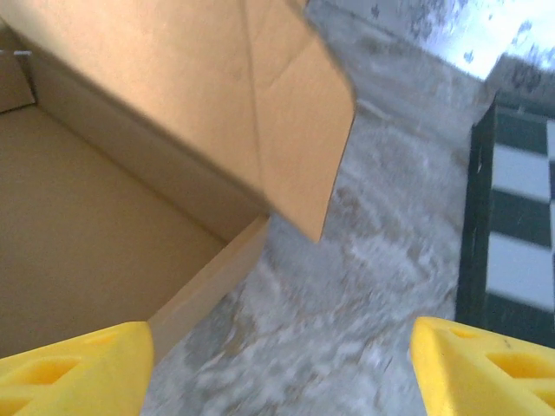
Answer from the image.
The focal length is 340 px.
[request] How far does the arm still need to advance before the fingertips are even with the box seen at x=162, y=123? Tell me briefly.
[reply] Still 153mm.
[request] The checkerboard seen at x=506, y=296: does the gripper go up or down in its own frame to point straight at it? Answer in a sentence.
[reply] Move the gripper down.
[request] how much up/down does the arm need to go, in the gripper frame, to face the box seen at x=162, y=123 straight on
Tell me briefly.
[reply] 28mm up.
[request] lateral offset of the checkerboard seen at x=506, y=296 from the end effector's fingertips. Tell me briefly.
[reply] About 137mm to the right.
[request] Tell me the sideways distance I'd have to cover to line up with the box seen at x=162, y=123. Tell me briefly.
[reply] From here, 76mm to the left.
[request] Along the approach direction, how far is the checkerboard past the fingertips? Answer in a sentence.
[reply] That'd be 92mm.
